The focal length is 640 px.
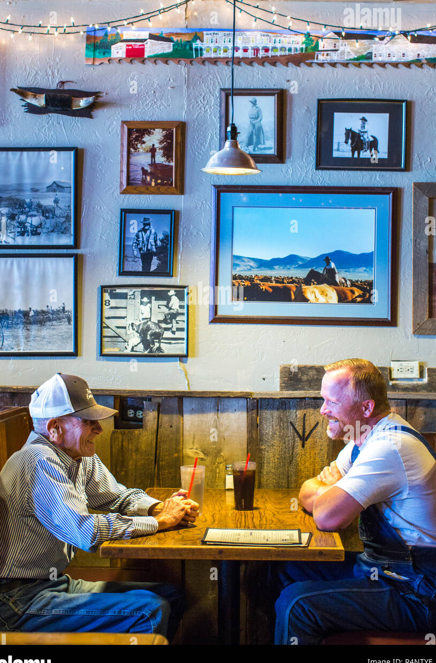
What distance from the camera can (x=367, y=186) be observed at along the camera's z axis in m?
3.37

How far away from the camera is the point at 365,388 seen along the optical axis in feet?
8.30

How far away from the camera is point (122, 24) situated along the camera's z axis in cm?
341

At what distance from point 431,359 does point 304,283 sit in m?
0.77

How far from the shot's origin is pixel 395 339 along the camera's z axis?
3.37 metres

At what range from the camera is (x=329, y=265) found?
338 centimetres

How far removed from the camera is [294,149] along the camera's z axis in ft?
11.1

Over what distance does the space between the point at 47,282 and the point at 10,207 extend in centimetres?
45

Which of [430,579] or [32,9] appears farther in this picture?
[32,9]

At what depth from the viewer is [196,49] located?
3.37 metres

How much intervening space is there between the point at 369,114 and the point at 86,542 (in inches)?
99.4

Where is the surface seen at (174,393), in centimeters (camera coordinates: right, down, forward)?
(-23, 33, 338)

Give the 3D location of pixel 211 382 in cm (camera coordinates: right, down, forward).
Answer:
(-4, 27, 342)

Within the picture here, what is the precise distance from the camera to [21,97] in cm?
344

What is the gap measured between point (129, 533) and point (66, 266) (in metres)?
1.63

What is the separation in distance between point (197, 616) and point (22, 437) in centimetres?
130

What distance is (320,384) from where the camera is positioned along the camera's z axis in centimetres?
336

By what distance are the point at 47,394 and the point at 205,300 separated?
118 centimetres

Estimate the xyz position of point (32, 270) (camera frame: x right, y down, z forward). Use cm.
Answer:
(-101, -33, 346)

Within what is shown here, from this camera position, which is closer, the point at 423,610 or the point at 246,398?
the point at 423,610

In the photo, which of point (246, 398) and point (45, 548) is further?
point (246, 398)
